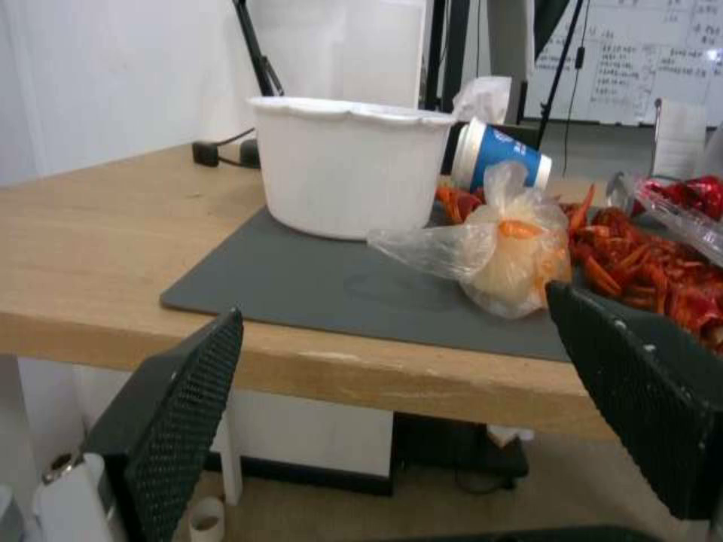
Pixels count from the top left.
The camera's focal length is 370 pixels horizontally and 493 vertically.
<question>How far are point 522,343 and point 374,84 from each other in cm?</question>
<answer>60</answer>
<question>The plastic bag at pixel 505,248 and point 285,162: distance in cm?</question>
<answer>21</answer>
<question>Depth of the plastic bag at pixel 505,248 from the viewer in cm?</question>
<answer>24</answer>
